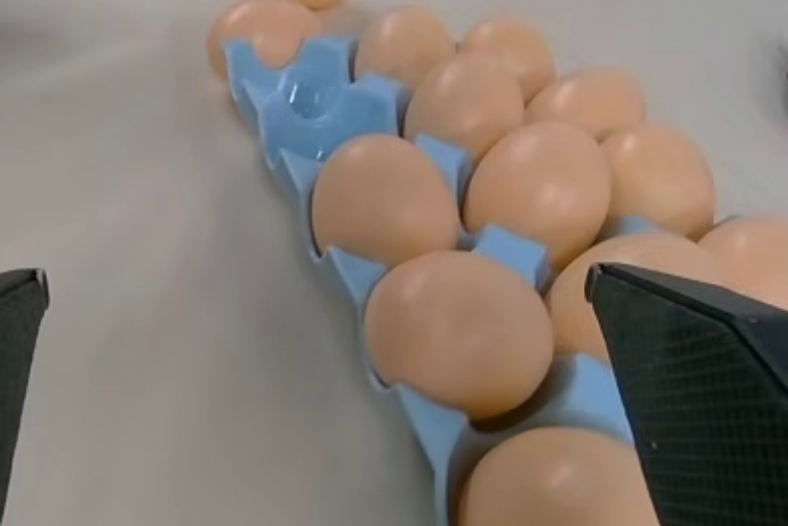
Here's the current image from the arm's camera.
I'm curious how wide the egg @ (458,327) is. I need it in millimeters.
46
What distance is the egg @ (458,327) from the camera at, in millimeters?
186
